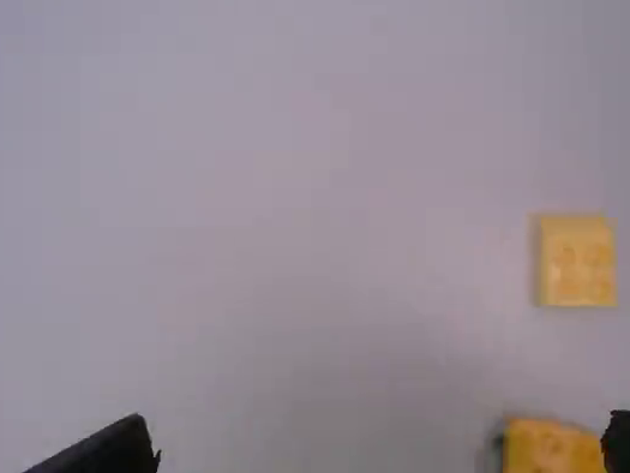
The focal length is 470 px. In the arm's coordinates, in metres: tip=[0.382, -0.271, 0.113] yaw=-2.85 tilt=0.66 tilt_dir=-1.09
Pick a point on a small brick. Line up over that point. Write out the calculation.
Small brick: pixel (577, 261)
Going straight down, the gripper lands at: (422, 391)
Offset right in the picture ≈ 0.076 m
Offset up in the picture ≈ 0.061 m
Picture right, in the arm's axes = (cos(yaw), sin(yaw)) = (cos(-2.85), sin(-2.85)) = (-0.958, -0.287)
Picture up, in the arm's axes = (-sin(yaw), cos(yaw)) = (0.287, -0.958)
Move = offset right × picture right + offset up × picture up = 0.076 × (-0.958, -0.287) + 0.061 × (0.287, -0.958) = (-0.055, -0.080) m
New position = tip + move = (0.382, -0.271) + (-0.055, -0.080) = (0.327, -0.351) m
Length of the move = √((-0.055)² + (-0.080)²) = 0.097 m
Already lined up (within 0.02 m)? 0.097 ≥ 0.02, so no
